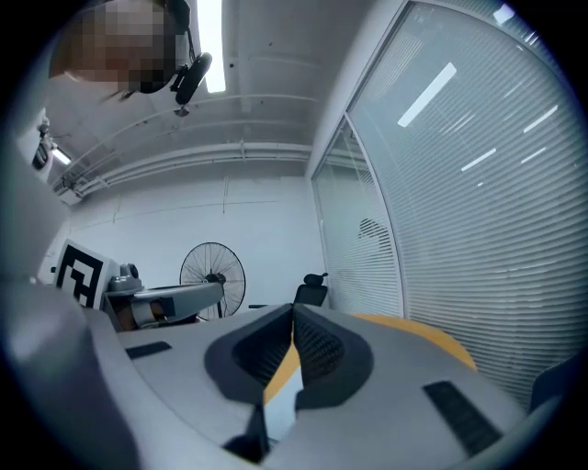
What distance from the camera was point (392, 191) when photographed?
0.73 metres

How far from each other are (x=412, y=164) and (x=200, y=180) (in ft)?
8.82

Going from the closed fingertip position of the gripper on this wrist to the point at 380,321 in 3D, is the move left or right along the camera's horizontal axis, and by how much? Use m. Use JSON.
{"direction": "right", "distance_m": 0.499}

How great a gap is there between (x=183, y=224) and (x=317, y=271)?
2.09m

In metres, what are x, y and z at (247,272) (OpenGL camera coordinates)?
(-0.651, -0.498, -1.740)

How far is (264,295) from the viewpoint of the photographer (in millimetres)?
1693

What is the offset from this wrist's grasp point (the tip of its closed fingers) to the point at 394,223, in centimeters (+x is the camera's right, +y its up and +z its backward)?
(59.9, 12.1, -63.0)

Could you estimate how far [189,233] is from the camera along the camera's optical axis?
67.67 inches

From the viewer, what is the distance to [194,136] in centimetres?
183.4

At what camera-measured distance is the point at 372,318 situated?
0.74 m

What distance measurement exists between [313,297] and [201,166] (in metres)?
2.73

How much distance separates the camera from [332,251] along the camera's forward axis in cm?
159.5

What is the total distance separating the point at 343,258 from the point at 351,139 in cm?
113.5

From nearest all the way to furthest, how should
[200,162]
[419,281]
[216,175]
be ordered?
[419,281], [200,162], [216,175]

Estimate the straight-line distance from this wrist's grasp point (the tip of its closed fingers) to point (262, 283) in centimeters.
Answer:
178.2

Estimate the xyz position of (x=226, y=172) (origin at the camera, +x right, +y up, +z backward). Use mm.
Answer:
(-1196, 1066, -2089)

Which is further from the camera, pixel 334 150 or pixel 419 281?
pixel 334 150

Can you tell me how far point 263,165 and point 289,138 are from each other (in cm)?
73.4

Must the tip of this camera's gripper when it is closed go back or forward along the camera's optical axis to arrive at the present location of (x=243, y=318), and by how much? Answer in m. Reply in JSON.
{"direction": "back", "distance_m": 0.030}

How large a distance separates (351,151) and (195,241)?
2194 mm

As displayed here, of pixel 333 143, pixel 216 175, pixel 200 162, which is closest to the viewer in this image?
pixel 333 143

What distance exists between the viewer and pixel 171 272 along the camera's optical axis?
1526mm

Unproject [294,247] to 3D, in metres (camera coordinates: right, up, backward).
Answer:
(-0.032, -0.178, -1.911)

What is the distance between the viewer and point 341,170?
1271 mm

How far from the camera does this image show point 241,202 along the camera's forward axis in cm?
199.5

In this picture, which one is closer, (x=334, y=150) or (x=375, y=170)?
(x=375, y=170)
